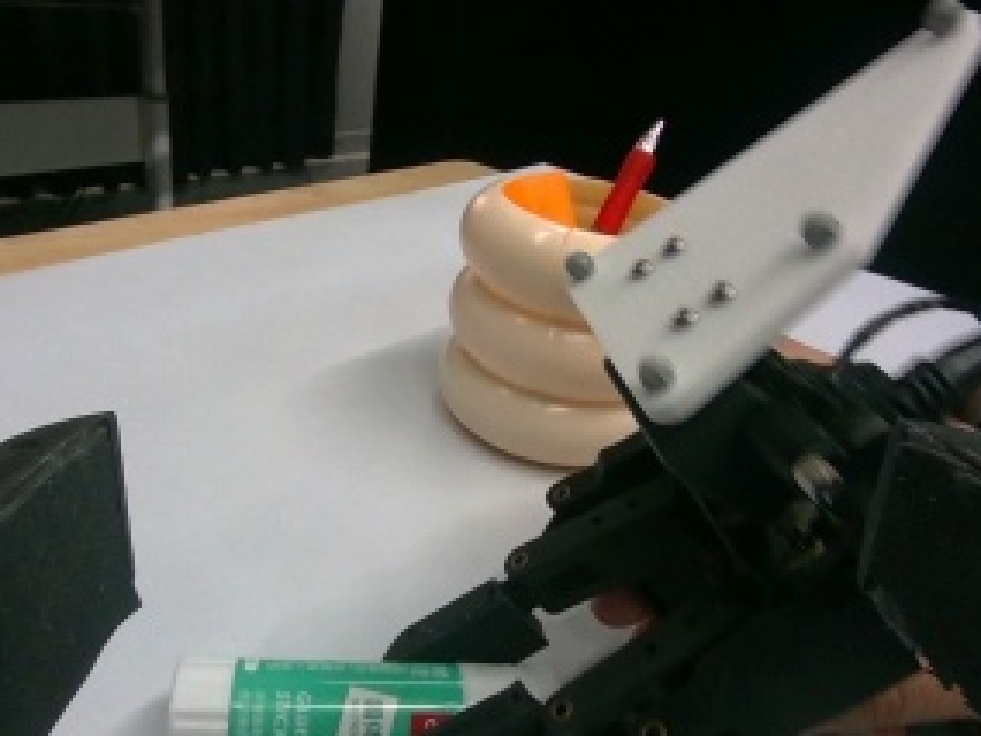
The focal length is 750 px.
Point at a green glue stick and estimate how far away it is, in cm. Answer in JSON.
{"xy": [264, 713], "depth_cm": 17.7}
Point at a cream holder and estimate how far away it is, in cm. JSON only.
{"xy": [530, 392], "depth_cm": 29.8}
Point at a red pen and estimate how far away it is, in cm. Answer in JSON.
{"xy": [637, 167], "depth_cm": 31.4}
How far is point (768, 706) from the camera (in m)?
0.139
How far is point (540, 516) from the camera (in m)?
0.287
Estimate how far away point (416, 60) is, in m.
1.482
